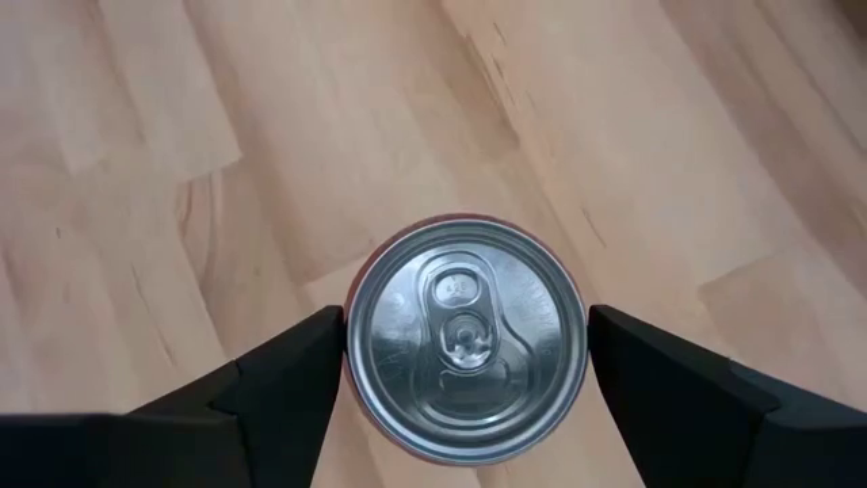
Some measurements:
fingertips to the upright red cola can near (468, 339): 0.5 inches.
